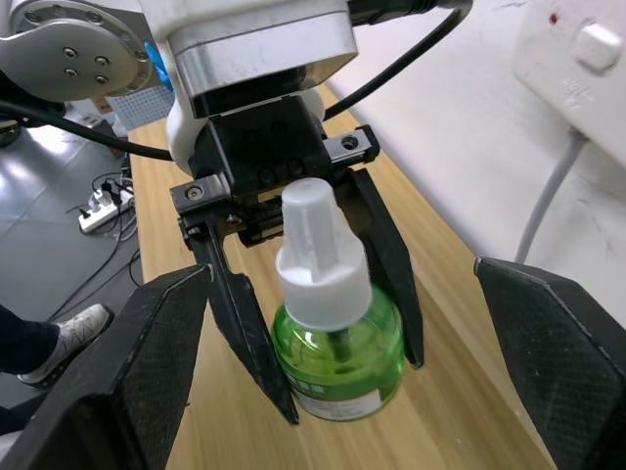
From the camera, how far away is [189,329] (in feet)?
0.279

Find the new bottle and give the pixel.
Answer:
[337, 360]

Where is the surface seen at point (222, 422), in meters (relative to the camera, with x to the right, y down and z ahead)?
(-0.066, 0.136, 0.279)

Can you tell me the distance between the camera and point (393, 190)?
1.325 feet

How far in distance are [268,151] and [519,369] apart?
0.093m

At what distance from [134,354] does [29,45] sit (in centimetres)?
17.8

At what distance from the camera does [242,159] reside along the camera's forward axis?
0.409ft

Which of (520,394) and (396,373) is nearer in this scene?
(520,394)

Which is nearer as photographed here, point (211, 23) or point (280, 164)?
point (211, 23)

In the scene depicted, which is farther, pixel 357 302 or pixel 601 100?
pixel 601 100

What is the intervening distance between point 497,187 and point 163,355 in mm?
313

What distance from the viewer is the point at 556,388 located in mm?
68

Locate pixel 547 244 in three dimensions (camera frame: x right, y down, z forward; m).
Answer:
(0.177, 0.006, 0.285)

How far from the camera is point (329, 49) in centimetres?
8.5

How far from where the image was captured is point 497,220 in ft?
1.104

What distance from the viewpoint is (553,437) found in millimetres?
70

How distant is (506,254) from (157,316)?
1.113 ft

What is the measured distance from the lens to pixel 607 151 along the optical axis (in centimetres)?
16.2
